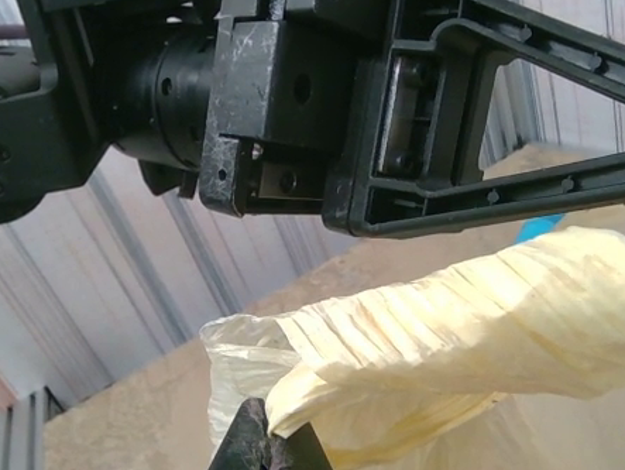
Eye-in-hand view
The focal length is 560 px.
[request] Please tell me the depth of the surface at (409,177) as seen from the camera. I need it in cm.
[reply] 14.0 centimeters.
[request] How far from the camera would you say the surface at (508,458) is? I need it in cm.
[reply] 39.3 centimeters.
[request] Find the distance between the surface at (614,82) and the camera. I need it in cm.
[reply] 11.6 centimeters.
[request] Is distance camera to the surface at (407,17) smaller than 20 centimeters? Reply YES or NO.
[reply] YES.
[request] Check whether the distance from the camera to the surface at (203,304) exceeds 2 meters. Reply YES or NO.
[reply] NO.
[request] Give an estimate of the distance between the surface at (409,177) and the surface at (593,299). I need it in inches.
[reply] 2.1 inches.
